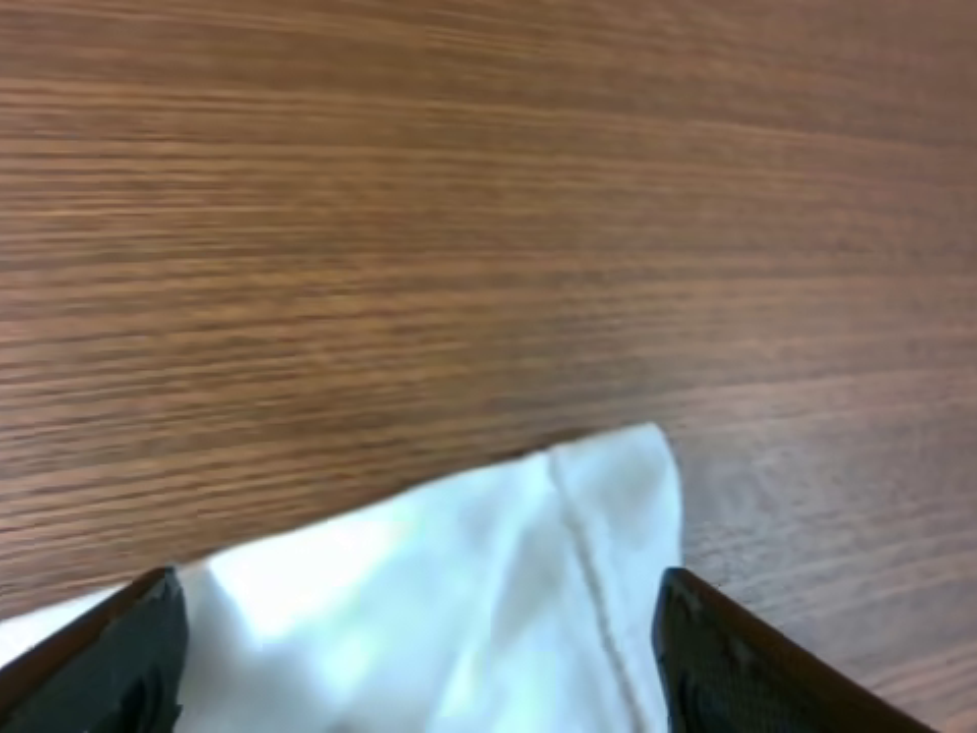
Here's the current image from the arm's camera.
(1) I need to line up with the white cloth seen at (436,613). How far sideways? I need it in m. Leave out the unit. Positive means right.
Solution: 0.003
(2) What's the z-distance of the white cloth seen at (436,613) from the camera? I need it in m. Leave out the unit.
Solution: 0.116
